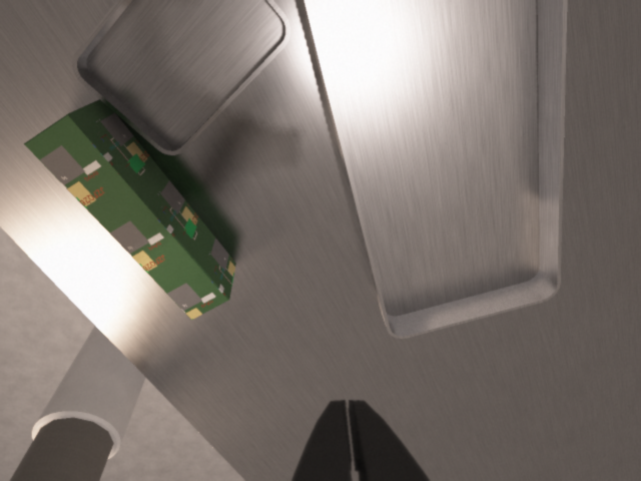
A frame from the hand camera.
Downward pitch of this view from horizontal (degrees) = 61
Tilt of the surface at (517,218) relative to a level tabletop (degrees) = 0
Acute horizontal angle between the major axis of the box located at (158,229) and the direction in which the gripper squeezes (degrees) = 60
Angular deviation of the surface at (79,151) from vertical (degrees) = 90
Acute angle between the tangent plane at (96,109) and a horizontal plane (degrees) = 90
